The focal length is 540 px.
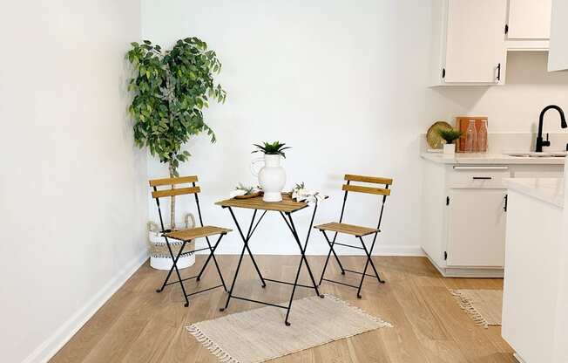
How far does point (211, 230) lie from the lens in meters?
3.94

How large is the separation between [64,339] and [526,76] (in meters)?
4.28

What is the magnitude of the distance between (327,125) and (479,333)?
2.35m

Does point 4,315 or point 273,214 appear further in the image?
point 273,214

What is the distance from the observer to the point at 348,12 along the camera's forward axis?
4855 mm

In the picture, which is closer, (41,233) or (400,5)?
(41,233)

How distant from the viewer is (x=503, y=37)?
4426 mm

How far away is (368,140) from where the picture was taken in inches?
196

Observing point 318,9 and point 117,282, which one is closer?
point 117,282

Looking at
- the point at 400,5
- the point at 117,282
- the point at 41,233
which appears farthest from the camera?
the point at 400,5

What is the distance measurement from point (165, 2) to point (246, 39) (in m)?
0.80

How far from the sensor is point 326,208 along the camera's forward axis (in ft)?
16.6

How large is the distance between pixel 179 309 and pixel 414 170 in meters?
2.53

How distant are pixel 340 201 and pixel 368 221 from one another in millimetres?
333

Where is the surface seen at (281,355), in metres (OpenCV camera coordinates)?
(-0.01, 0.97, 3.00)

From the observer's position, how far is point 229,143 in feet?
16.5

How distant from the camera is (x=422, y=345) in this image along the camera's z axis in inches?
124

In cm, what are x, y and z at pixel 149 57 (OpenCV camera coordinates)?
(-112, -104, 449)

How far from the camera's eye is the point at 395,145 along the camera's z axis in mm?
4969

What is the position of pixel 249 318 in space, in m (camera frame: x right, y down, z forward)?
(-0.23, 0.89, 3.52)

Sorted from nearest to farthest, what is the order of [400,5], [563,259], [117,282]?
[563,259] → [117,282] → [400,5]

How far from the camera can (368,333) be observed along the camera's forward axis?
3305 mm

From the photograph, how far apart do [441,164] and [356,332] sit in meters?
1.76
